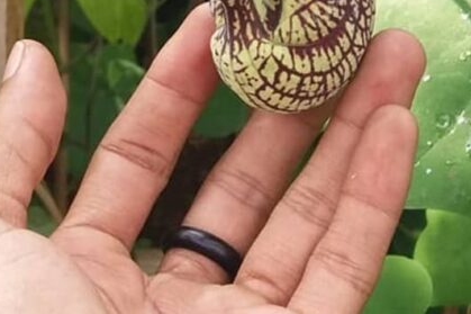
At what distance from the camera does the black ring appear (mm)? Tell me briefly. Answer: Somewhere near 544 mm.
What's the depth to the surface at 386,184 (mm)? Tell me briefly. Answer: Roughly 494 mm.
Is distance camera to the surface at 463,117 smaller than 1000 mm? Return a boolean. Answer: true
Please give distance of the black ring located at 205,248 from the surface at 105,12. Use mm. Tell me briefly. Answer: Around 118 mm.
